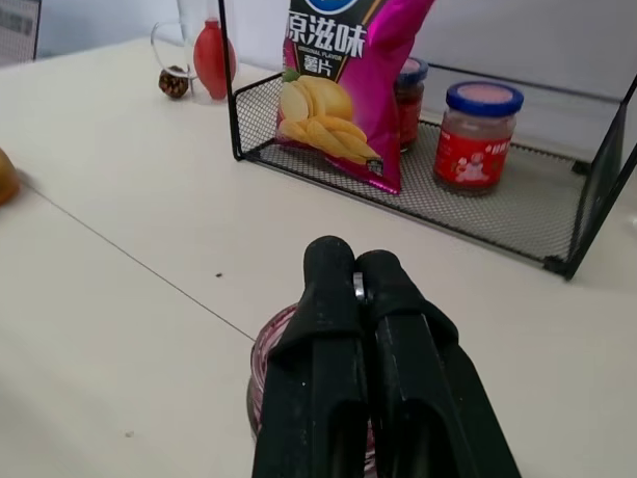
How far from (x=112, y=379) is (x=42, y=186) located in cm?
22.8

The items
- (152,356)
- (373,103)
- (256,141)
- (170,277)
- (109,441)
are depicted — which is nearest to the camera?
(109,441)

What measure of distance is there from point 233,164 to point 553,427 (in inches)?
12.64

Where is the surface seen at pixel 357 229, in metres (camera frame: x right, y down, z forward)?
(0.031, -0.008, 0.320)

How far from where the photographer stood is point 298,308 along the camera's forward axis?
7.6 cm

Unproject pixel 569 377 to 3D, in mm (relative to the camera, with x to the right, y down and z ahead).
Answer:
(138, 76, 224)

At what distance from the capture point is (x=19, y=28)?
843 millimetres

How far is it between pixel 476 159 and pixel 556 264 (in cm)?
10.3

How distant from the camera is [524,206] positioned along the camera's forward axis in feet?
1.161

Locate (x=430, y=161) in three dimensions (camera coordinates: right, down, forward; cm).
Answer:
(11.2, -7.7, 40.9)

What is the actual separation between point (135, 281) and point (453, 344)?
240 millimetres

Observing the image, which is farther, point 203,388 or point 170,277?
point 170,277

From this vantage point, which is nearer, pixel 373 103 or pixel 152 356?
pixel 152 356

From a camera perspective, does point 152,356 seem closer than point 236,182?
Yes

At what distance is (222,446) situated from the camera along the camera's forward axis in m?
0.186

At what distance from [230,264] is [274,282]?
0.117 ft

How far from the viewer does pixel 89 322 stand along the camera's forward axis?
23.7 cm

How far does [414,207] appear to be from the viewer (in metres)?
0.343

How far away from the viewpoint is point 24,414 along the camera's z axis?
0.192 meters

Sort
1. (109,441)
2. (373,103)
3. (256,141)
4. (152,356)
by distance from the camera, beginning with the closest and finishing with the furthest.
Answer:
(109,441), (152,356), (373,103), (256,141)

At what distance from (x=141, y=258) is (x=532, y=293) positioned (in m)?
0.267

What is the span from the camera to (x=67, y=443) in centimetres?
18.2

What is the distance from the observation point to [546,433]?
19.9 centimetres
